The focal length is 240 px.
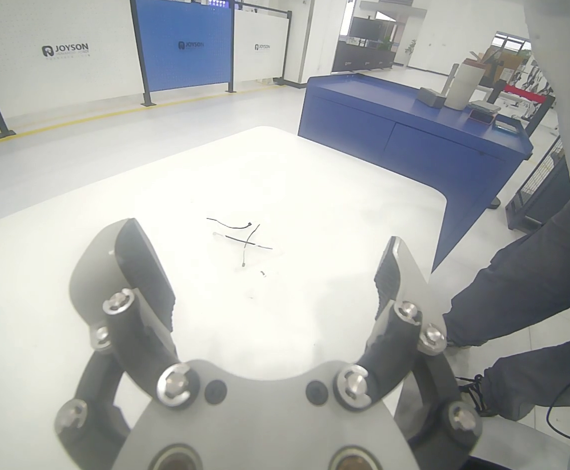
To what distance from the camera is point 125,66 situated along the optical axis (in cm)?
234.0

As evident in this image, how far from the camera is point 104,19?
195.3 cm

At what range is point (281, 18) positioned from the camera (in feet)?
11.554

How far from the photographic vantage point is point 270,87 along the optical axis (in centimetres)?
423.6

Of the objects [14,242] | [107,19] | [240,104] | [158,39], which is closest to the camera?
[14,242]

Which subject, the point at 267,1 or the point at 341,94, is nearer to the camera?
the point at 341,94

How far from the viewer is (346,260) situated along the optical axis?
399 mm

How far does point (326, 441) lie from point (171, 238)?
0.377 m

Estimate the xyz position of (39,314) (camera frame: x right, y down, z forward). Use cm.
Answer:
(-29.0, 9.5, 25.3)

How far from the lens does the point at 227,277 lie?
1.110 ft

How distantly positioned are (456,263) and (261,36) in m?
4.008

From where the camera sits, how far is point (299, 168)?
0.609m

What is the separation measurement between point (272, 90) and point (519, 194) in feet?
12.130

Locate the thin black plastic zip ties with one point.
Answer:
(244,241)

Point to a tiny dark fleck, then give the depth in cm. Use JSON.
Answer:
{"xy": [262, 273], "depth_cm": 35.4}

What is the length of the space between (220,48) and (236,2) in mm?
632

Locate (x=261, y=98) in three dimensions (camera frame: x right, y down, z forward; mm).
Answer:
(-356, -2141, 3622)

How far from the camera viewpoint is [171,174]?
500 mm

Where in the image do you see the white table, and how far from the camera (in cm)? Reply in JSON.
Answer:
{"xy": [59, 203], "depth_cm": 37.9}
